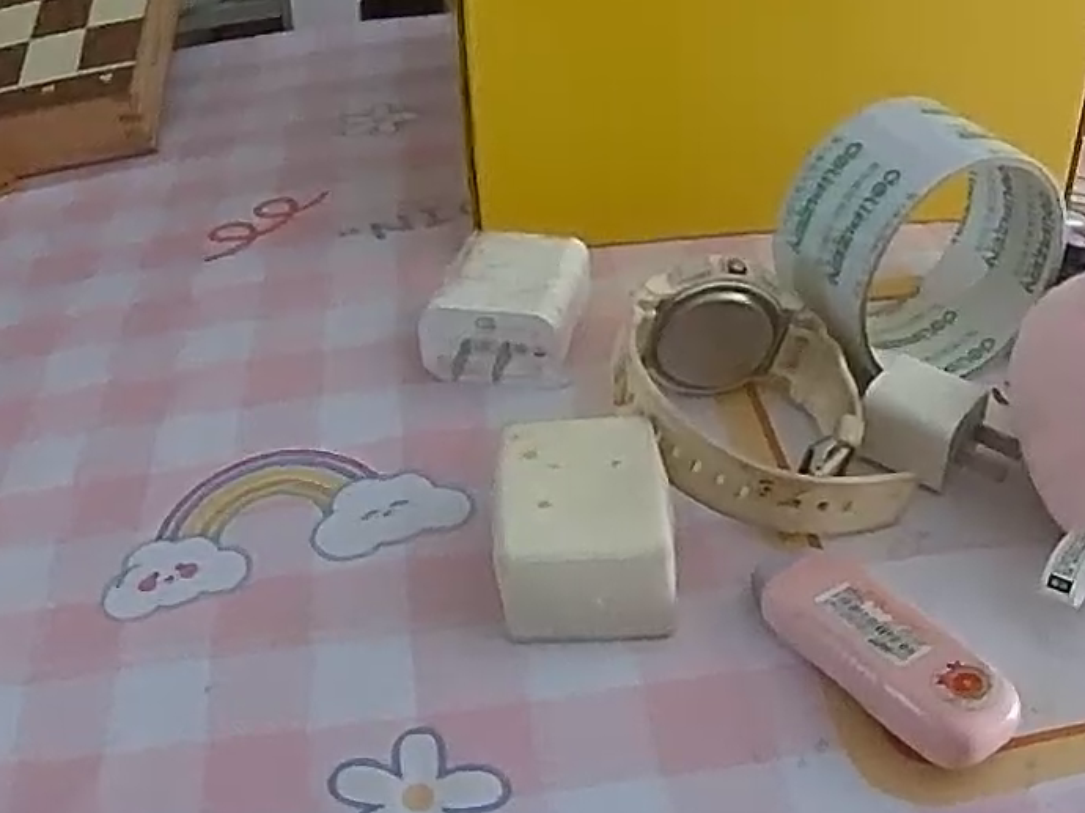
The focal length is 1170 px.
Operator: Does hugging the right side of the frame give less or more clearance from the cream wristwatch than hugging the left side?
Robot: less
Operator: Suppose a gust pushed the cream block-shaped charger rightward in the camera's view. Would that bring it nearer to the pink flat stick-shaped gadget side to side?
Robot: yes
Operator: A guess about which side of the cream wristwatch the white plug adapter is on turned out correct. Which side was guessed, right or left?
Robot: left
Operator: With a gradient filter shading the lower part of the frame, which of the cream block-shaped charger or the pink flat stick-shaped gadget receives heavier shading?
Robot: the pink flat stick-shaped gadget
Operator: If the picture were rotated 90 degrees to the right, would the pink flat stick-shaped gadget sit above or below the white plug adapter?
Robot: below
